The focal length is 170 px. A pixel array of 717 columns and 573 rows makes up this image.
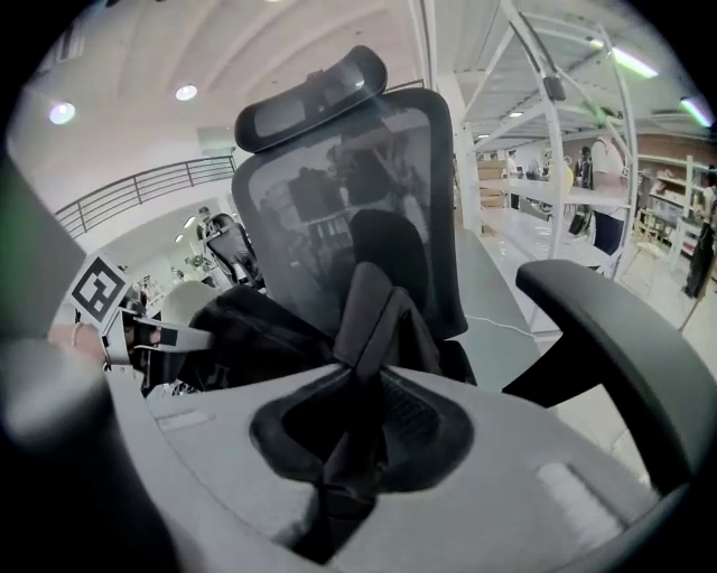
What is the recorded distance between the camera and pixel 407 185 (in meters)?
0.271

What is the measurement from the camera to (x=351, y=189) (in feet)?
0.982

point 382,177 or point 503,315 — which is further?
point 503,315

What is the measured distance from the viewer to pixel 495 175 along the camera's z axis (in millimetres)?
2351

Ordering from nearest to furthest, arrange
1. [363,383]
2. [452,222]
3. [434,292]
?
[363,383] → [452,222] → [434,292]

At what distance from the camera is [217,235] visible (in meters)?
1.296

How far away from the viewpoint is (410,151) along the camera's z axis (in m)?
0.249

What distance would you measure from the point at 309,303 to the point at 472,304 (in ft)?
3.892

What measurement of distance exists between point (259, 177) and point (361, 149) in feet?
0.833

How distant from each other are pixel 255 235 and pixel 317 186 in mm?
204

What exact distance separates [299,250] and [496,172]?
3.879 meters

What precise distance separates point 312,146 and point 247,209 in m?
0.226

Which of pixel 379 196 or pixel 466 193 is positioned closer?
pixel 379 196

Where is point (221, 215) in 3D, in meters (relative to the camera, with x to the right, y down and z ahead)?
(-1.292, -0.633, 1.251)

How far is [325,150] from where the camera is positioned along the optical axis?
0.287 meters

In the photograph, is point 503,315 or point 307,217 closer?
point 307,217

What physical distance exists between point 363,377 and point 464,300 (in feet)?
4.418

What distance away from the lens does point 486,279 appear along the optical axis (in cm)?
130.5

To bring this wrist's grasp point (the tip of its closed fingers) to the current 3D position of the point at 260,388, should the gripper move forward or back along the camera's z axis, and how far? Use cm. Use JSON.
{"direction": "back", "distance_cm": 4.3}

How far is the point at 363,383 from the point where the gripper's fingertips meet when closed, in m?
0.016

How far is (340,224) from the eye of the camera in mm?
325

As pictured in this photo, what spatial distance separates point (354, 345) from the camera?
109 millimetres

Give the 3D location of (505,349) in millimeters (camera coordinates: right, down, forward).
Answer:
(788, 361, 722)

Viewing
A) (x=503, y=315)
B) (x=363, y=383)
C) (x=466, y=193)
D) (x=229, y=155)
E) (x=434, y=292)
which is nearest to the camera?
(x=363, y=383)

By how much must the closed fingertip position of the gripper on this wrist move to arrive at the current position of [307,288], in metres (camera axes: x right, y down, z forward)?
(-0.119, -0.042, 0.284)

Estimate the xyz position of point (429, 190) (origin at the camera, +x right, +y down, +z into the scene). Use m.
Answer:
(0.120, -0.162, 0.263)

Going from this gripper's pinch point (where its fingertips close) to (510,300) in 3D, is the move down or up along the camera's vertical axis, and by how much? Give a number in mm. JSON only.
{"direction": "down", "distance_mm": 72}
